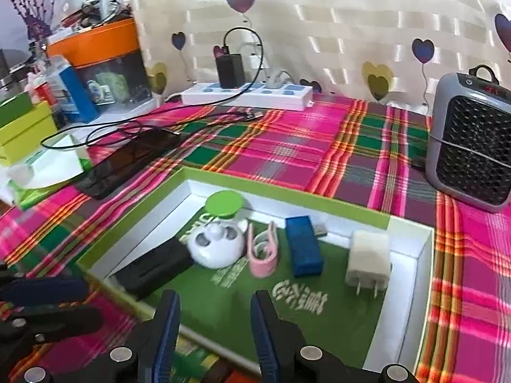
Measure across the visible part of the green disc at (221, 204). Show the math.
Real span: about 3.3 cm
Edge pixels: (204, 204), (244, 204)
Span in the image = 244 - 204 = 40 px
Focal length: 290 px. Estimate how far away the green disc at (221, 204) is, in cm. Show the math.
Depth = focal length * real span / span in the image = 290 * 3.3 / 40 = 23.9 cm
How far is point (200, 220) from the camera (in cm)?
27.5
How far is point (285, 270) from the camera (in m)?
0.215
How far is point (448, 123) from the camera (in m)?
0.196
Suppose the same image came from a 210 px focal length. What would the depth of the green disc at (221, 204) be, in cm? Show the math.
Depth = focal length * real span / span in the image = 210 * 3.3 / 40 = 17.3 cm
